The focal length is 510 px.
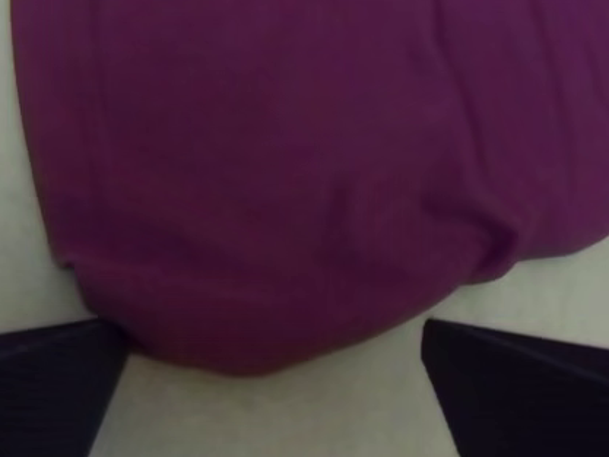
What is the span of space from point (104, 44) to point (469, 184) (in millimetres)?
110

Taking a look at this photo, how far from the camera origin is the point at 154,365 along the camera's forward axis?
12.1 centimetres

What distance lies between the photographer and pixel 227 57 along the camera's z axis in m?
0.125

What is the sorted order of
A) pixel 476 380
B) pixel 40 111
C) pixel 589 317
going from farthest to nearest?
pixel 589 317 → pixel 40 111 → pixel 476 380

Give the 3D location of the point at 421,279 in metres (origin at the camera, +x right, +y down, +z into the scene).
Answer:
(0.033, 0.015, 0.139)

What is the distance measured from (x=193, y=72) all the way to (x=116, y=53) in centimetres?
2.1

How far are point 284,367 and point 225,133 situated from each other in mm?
63

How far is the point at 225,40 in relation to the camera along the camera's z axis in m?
0.126

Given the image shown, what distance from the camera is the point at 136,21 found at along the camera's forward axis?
0.394 ft

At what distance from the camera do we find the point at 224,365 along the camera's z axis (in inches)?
4.88

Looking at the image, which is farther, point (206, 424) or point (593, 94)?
point (593, 94)

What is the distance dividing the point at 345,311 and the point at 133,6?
0.100 meters

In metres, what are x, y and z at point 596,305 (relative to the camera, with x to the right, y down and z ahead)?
(0.116, 0.032, 0.174)

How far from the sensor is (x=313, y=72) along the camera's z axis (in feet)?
0.441

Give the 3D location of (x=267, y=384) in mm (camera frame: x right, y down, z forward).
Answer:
(-9, 42, 130)

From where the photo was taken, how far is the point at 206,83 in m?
0.123

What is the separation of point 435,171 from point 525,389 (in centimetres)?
8.3

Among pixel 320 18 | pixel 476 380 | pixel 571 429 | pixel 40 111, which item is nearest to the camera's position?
pixel 571 429

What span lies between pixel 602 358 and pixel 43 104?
130mm

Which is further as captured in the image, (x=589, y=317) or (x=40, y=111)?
(x=589, y=317)

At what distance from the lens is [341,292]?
13.2 centimetres

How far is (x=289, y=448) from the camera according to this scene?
0.431 feet

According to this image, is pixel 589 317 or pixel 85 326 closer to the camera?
pixel 85 326
